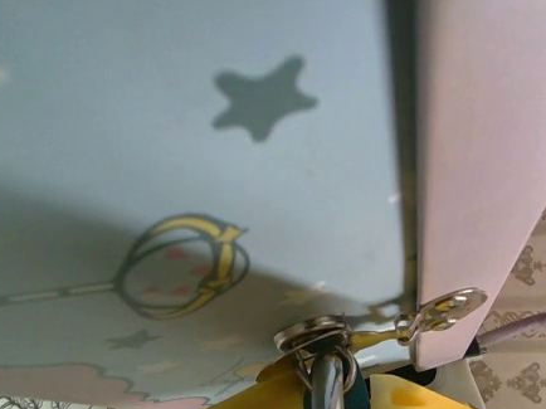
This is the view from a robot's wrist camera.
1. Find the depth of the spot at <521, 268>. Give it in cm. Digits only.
56.6
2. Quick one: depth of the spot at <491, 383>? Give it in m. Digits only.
0.563
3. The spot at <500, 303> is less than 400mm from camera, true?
no
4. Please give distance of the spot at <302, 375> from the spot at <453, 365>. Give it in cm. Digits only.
13.4
